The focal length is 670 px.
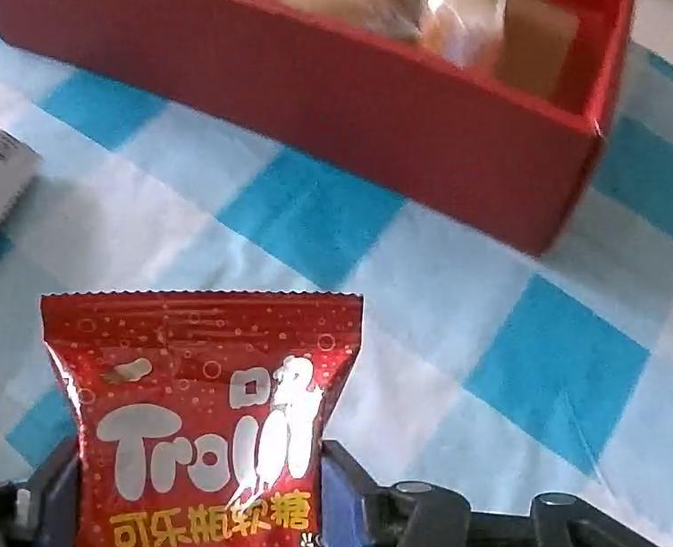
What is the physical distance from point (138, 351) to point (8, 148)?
0.152 meters

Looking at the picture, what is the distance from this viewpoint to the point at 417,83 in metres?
0.206

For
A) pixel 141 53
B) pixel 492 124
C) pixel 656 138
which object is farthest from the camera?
pixel 656 138

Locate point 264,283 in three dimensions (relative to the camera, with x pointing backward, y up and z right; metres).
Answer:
(-0.234, -0.004, -0.025)

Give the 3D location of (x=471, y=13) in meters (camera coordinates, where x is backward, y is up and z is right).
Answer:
(-0.217, 0.089, 0.050)

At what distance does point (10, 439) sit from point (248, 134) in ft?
0.496

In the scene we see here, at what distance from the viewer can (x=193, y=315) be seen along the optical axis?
0.467 feet

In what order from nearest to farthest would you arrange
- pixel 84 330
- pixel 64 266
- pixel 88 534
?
pixel 88 534
pixel 84 330
pixel 64 266

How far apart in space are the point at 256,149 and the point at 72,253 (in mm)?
84

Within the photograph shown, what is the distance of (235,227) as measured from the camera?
0.804 feet

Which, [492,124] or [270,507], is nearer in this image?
[270,507]

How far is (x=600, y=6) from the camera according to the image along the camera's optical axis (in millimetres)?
325

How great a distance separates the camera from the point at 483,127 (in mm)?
207

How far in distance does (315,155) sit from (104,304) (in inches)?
5.50

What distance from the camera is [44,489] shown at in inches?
3.71

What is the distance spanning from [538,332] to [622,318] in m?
0.037

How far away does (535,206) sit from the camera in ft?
0.732

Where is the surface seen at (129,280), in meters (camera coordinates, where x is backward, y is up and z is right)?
(-0.231, -0.002, -0.074)

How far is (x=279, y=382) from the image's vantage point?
0.461 feet

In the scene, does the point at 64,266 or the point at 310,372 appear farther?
the point at 64,266

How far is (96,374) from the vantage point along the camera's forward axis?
0.134 m

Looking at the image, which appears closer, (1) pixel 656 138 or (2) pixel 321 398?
(2) pixel 321 398

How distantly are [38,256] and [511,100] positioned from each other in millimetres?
177
